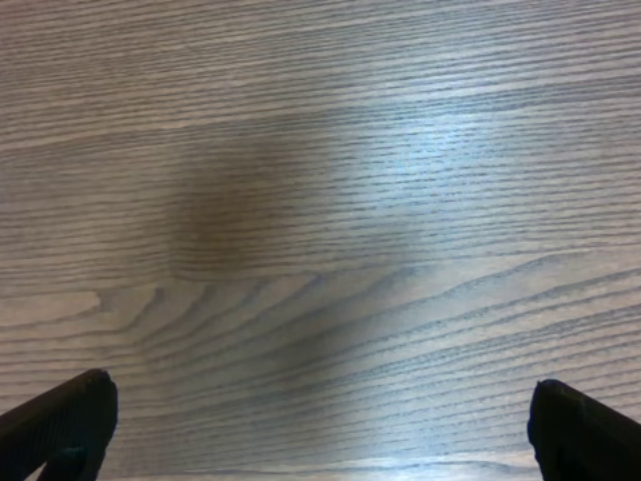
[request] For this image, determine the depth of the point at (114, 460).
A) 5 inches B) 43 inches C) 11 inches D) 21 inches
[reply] C
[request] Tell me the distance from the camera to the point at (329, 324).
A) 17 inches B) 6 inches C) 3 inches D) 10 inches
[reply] D
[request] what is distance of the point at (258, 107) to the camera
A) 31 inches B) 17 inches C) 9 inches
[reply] C
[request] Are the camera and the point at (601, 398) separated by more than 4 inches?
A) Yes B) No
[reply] A
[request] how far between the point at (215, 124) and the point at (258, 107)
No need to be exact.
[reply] 1 inch
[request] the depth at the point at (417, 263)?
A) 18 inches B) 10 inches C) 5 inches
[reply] B
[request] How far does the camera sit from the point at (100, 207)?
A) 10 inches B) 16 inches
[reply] A
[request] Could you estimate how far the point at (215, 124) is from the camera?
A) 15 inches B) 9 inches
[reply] B
